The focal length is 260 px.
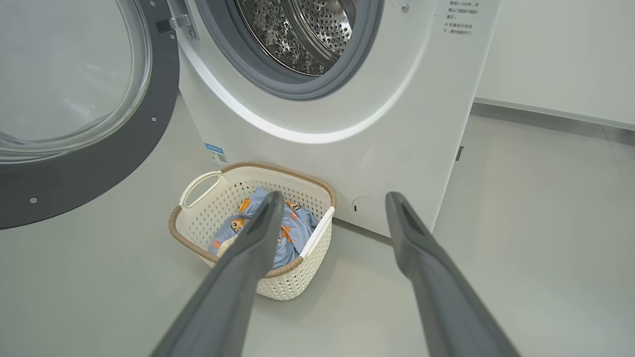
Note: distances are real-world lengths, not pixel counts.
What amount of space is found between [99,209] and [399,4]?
896 millimetres

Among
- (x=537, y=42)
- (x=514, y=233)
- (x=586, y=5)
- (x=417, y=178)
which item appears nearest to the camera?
(x=417, y=178)

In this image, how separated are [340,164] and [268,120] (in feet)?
0.577

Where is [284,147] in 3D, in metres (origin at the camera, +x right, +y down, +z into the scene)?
(-0.069, -0.063, 0.535)

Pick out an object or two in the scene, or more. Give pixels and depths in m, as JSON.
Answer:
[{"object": "white wall", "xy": [569, 49], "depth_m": 0.706}, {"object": "basket", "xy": [297, 281], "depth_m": 0.450}]

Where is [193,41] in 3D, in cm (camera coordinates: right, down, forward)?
(-24.0, -26.4, 51.7)

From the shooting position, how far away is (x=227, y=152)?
649mm

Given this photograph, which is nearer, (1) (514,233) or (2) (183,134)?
(1) (514,233)

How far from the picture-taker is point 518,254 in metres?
0.522

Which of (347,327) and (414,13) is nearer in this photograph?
(414,13)

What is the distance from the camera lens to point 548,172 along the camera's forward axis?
70.4 cm

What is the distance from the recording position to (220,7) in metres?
0.469

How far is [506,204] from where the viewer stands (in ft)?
2.065

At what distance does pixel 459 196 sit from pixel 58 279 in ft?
3.235

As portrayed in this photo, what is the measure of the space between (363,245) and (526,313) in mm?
322

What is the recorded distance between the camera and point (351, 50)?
0.381 m

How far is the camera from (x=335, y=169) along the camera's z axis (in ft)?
1.642

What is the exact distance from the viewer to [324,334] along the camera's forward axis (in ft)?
1.439
